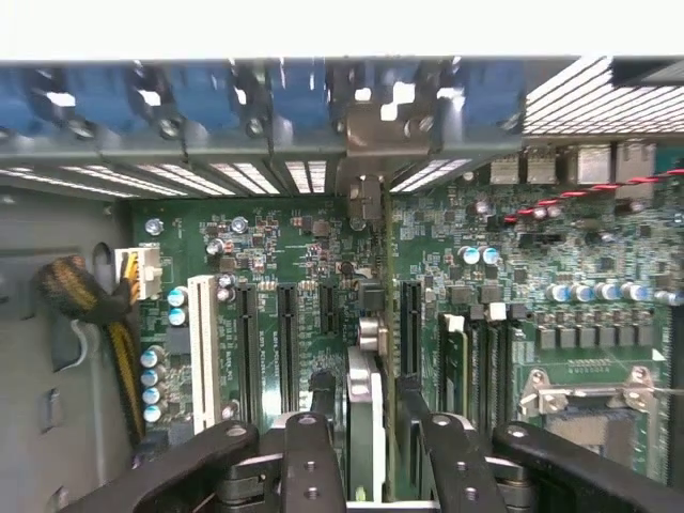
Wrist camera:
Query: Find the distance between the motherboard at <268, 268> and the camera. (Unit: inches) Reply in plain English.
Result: The camera is separated from the motherboard at <268, 268> by 8.3in.
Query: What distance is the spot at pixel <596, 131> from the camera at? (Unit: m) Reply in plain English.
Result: The camera is separated from the spot at pixel <596, 131> by 0.172m.
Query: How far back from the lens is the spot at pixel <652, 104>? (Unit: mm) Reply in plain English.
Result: The spot at pixel <652, 104> lies at roughly 137mm from the camera.
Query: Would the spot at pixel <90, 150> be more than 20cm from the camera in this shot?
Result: no
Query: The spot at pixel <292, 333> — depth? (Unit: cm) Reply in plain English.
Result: The spot at pixel <292, 333> has a depth from the camera of 21.0cm.
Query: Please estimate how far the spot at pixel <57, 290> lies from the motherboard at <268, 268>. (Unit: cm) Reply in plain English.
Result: The motherboard at <268, 268> lies at a distance from the spot at pixel <57, 290> of about 9.2cm.
